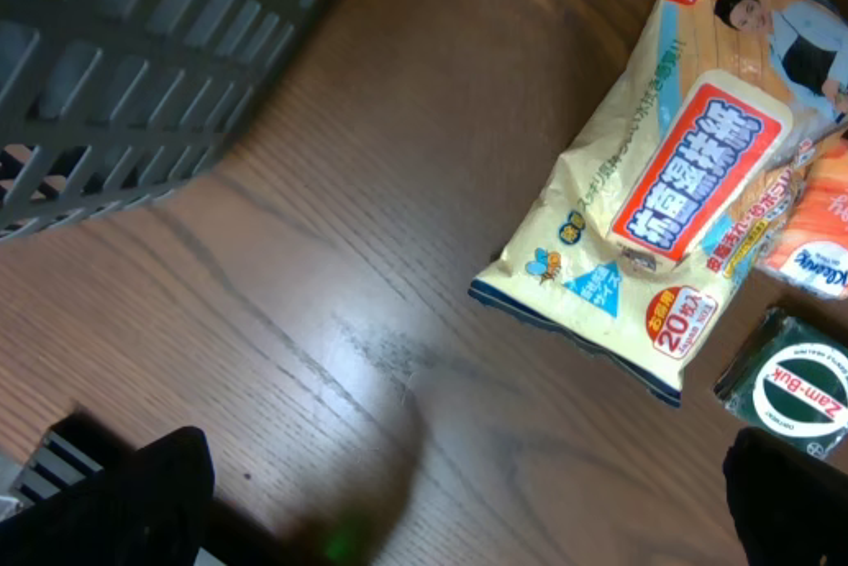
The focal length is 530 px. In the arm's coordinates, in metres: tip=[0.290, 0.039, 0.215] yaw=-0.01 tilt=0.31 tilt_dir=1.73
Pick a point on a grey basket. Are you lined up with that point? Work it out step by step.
Grey basket: at (104, 71)
Going straight down, the gripper lands at: (481, 280)
Offset right in the image ~ -0.118 m
Offset up in the image ~ 0.085 m
Image right, in the arm's axes = (cos(yaw), sin(yaw)) = (cos(-0.01), sin(-0.01)) = (1.000, -0.010)
Image up, in the arm's axes = (-sin(yaw), cos(yaw)) = (0.010, 1.000)
Move = offset right * image right + offset up * image up = -0.118 * (1.000, -0.010) + 0.085 * (0.010, 1.000) = (-0.117, 0.086) m
New position = tip + move = (0.290, 0.039) + (-0.117, 0.086) = (0.173, 0.125) m
Distance to move = sqrt((-0.117)**2 + 0.086**2) = 0.145 m
Lined up (within 0.02 m)? 0.145 >= 0.02, so no
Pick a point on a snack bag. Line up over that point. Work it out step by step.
Snack bag: at (752, 76)
Going straight down, the gripper lands at: (481, 280)
Offset right in the image ~ 0.122 m
Offset up in the image ~ 0.100 m
Image right, in the arm's axes = (cos(yaw), sin(yaw)) = (cos(-0.01), sin(-0.01)) = (1.000, -0.010)
Image up, in the arm's axes = (-sin(yaw), cos(yaw)) = (0.010, 1.000)
Move = offset right * image right + offset up * image up = 0.122 * (1.000, -0.010) + 0.100 * (0.010, 1.000) = (0.123, 0.099) m
New position = tip + move = (0.290, 0.039) + (0.123, 0.099) = (0.413, 0.138) m
Distance to move = sqrt(0.123**2 + 0.099**2) = 0.158 m
Already lined up (within 0.02 m)? 0.158 >= 0.02, so no
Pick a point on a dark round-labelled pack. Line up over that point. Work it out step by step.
Dark round-labelled pack: at (799, 386)
Going straight down, the gripper lands at: (481, 280)
Offset right in the image ~ 0.175 m
Offset up in the image ~ -0.055 m
Image right, in the arm's axes = (cos(yaw), sin(yaw)) = (cos(-0.01), sin(-0.01)) = (1.000, -0.010)
Image up, in the arm's axes = (-sin(yaw), cos(yaw)) = (0.010, 1.000)
Move = offset right * image right + offset up * image up = 0.175 * (1.000, -0.010) + (-0.055) * (0.010, 1.000) = (0.174, -0.057) m
New position = tip + move = (0.290, 0.039) + (0.174, -0.057) = (0.464, -0.018) m
Distance to move = sqrt(0.174**2 + (-0.057)**2) = 0.183 m
Already lined up (within 0.02 m)? 0.183 >= 0.02, so no
